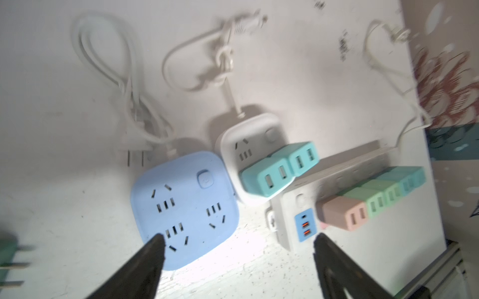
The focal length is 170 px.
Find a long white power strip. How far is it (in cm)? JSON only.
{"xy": [313, 188], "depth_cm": 24.3}
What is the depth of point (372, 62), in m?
0.391
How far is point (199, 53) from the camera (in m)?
0.226
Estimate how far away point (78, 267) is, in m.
0.158
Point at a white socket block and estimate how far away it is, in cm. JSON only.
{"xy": [251, 139], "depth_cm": 21.0}
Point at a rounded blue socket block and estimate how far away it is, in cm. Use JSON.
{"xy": [188, 212], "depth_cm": 17.2}
